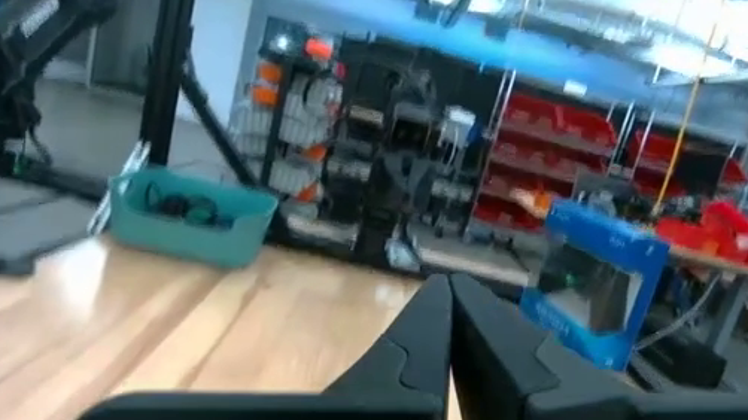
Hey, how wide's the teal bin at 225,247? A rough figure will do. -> 0.19 metres.
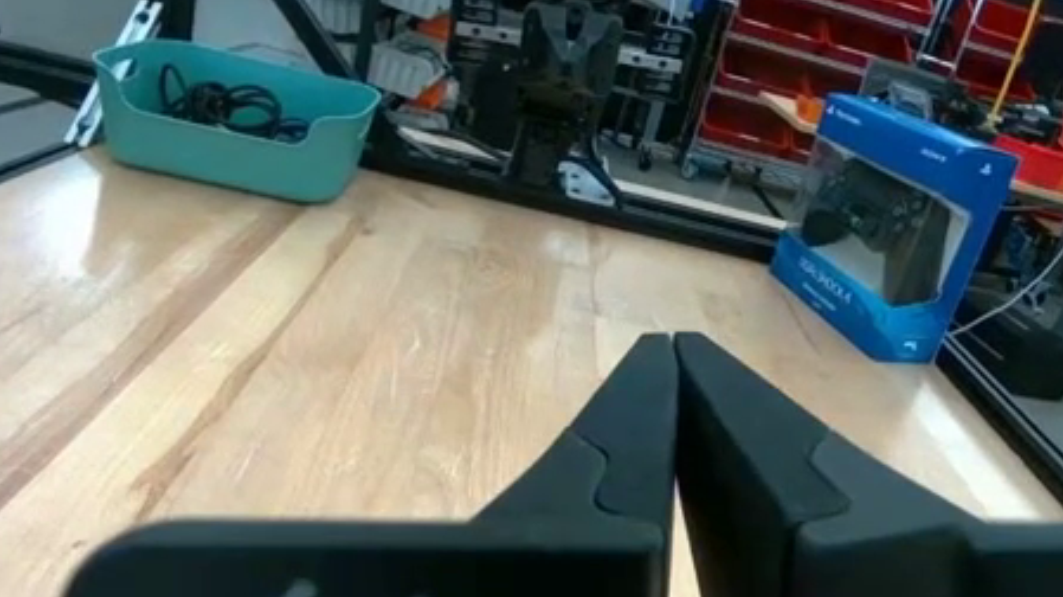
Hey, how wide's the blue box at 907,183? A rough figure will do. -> 0.16 metres.
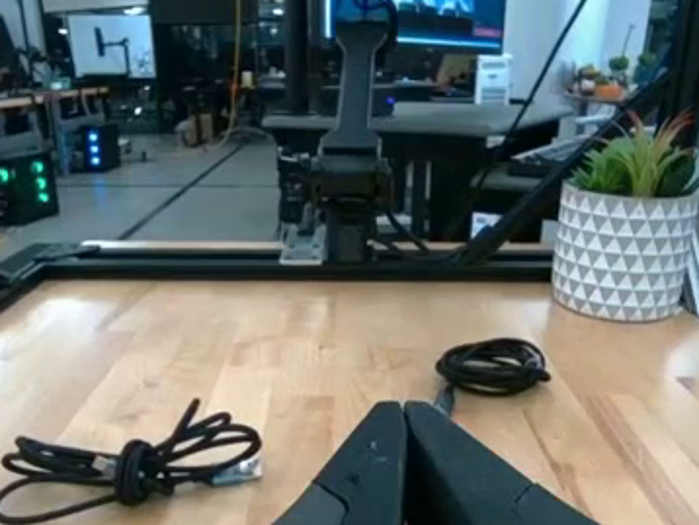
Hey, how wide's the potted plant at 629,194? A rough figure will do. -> 0.13 metres.
